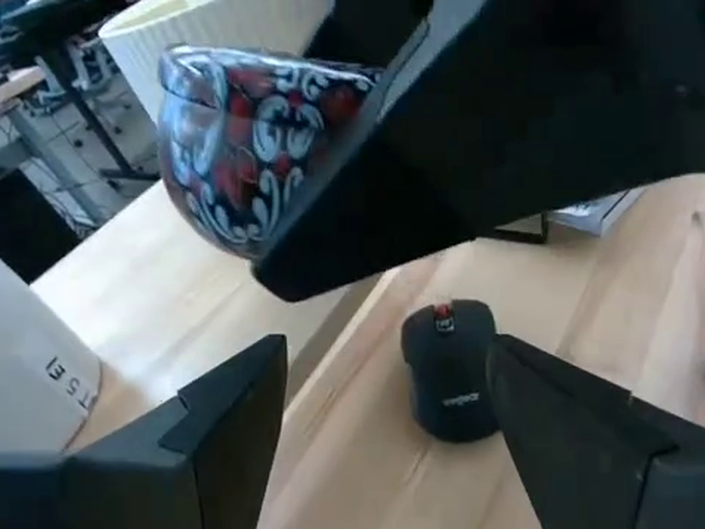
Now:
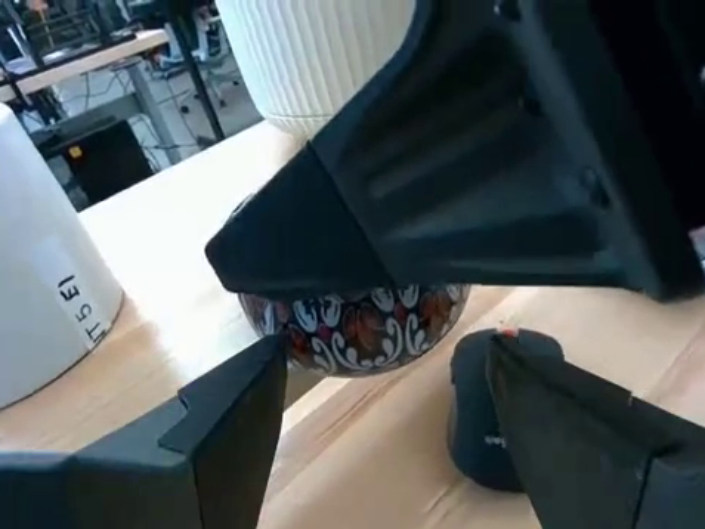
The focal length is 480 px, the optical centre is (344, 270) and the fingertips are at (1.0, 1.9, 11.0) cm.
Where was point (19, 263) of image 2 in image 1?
[10, 359]
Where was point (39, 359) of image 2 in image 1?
[40, 434]
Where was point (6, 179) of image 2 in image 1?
out of view
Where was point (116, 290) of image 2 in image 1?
[93, 359]
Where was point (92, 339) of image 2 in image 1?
[85, 407]
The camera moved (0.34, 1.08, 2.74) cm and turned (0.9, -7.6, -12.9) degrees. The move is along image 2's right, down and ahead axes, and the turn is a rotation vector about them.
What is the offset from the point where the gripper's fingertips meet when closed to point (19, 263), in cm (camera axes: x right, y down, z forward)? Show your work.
In image 1: (10, 359)
Lens distortion: small
Corrected for the turn = (10, 359) rotated by (-0.9, 7.6, 12.9) degrees = (85, 295)
Disparity in x = 85 - 19 = 66 px
Pixels from centre = 85 - 344 = -259 px
Depth = (focal length * move right - pixels from centre * move ahead) / disparity = (480 * 0.34 - (-259) * 2.74) / 66 = (163.2 - (-709.66)) / 66 = 872.86 / 66 = 13.2 cm
Right of the camera = (x - centre x) * depth / focal length = (19 - 344) * 13.2 / 480 = -8.9 cm
Down from the camera = (y - centre y) * depth / focal length = (263 - 270) * 13.2 / 480 = -0.2 cm
From the fingertips = (right, down, depth) - fingertips = (-8.9, -0.2, 13.2) - (1.0, 1.9, 11.0) = (-9.9, -2.1, 2.2) cm
Between the fingers? no
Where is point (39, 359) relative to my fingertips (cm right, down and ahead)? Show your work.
In image 1: (40, 434)
Lens distortion: small
Corrected for the turn = (40, 434) rotated by (-0.9, 7.6, 12.9) degrees = (94, 370)
Disparity in x = 94 - 39 = 55 px
Pixels from centre = 94 - 344 = -250 px
Depth = (focal length * move right - pixels from centre * move ahead) / disparity = (480 * 0.34 - (-250) * 2.74) / 55 = (163.2 - (-685)) / 55 = 848.2 / 55 = 15.4 cm
Right of the camera = (x - centre x) * depth / focal length = (39 - 344) * 15.4 / 480 = -9.8 cm
Down from the camera = (y - centre y) * depth / focal length = (359 - 270) * 15.4 / 480 = 2.9 cm
From the fingertips = (right, down, depth) - fingertips = (-9.8, 2.9, 15.4) - (1.0, 1.9, 11.0) = (-10.8, 1.0, 4.4) cm
Between the fingers? no
